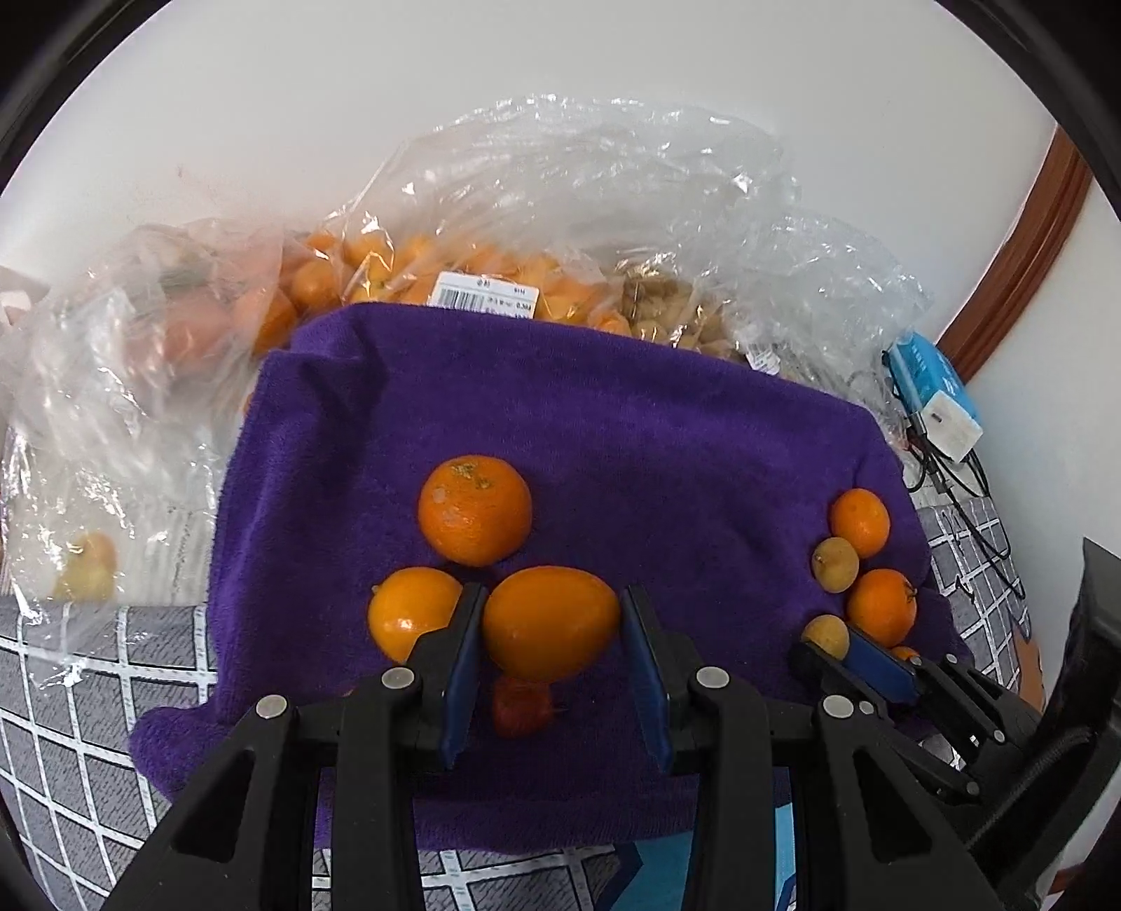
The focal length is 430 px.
Input: If you measured straight from the mandarin at x=475, y=509 to the purple towel at x=596, y=421 with a ruler, what would you get?
(A) 0.049 metres
(B) 0.094 metres
Output: B
Input: I'd like to know the distance between the small red fruit at x=520, y=705 and the oval orange fruit at x=551, y=621.
(A) 0.067 metres
(B) 0.115 metres
(C) 0.039 metres
(D) 0.197 metres
Output: C
Input: How wide is the mandarin where the fingers would close on it?
(A) 0.028 metres
(B) 0.040 metres
(C) 0.059 metres
(D) 0.019 metres
Output: B
